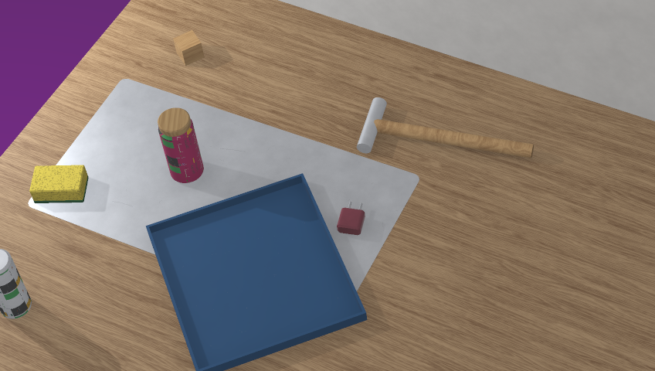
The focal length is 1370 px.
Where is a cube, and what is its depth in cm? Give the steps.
Location: (188, 47)
Edges: (183, 34), (195, 61)
Span in the image = √((195 − 183)² + (61 − 34)²) = 30 px
Actual span ≈ 5.6 cm
Distance = focal length × actual span ÷ span in the image = 1370 × 5.6 ÷ 30 = 255.7 cm
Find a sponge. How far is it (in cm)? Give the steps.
Location: (59, 184)
Edges: (31, 184), (86, 183)
Span in the image = √((86 − 31)² + (184 − 183)²) = 55 px
Actual span ≈ 9.6 cm
Distance = focal length × actual span ÷ span in the image = 1370 × 9.6 ÷ 55 = 239.1 cm
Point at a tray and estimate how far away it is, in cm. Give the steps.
Location: (254, 275)
Edges: (172, 302), (335, 245)
Span in the image = √((335 − 172)² + (302 − 245)²) = 173 px
Actual span ≈ 28.6 cm
Distance = focal length × actual span ÷ span in the image = 1370 × 28.6 ÷ 173 = 226.5 cm
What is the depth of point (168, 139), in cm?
230.9
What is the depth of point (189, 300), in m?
2.25
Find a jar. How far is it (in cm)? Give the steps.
Location: (180, 145)
Edges: (163, 149), (197, 141)
Span in the image = √((197 − 163)² + (149 − 141)²) = 35 px
Actual span ≈ 5.9 cm
Distance = focal length × actual span ÷ span in the image = 1370 × 5.9 ÷ 35 = 230.9 cm
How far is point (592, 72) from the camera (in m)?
2.52
